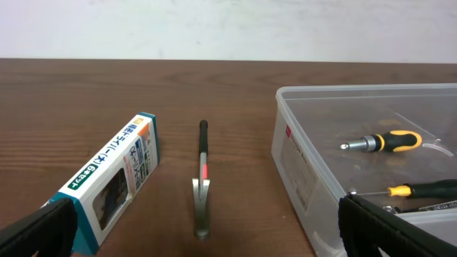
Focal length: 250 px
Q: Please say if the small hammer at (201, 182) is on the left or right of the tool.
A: Left.
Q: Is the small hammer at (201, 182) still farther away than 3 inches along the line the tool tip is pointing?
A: Yep.
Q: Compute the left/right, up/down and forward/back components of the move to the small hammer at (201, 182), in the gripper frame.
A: Left by 0.5 inches, down by 3.3 inches, forward by 4.6 inches.
